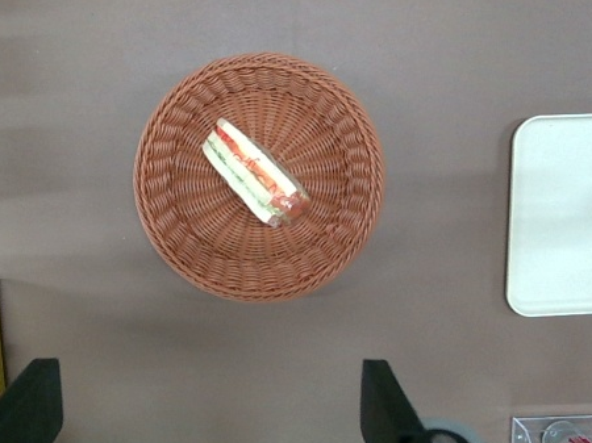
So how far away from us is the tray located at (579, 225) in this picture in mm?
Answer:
671 millimetres
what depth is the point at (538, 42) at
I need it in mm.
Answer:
622 millimetres
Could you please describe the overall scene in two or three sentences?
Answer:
A round, brown woven basket sits on a plain grey surface with a wrapped, sandwich-like item inside it. A white rectangular tray with rounded corners is partly visible at the right edge, and a clear item is partly in view at the bottom right corner. Two dark gripper fingers show along the bottom of the view.
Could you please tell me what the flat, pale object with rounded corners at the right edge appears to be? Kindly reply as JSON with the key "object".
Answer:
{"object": "white tray"}
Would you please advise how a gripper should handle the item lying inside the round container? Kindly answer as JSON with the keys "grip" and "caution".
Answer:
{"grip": "Close gently across its narrower sides, near the middle", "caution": "It looks soft and wrapped, so avoid squeezing hard or catching the container's rim"}
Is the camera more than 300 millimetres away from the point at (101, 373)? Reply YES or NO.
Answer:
YES
